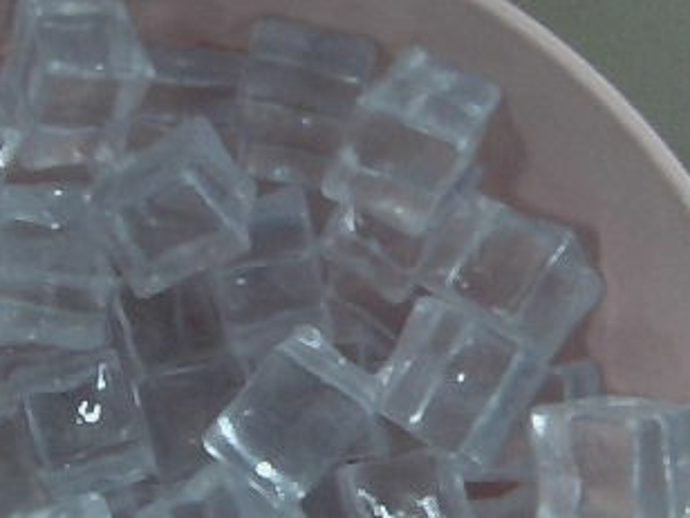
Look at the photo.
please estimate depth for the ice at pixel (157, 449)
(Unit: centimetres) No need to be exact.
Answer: 19
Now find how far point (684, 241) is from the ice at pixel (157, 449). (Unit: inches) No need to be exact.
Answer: 4
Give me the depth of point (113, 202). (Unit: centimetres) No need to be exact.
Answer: 18
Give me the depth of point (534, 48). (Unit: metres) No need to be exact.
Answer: 0.17
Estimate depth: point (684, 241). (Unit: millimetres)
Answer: 173
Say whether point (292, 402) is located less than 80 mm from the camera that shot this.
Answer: no
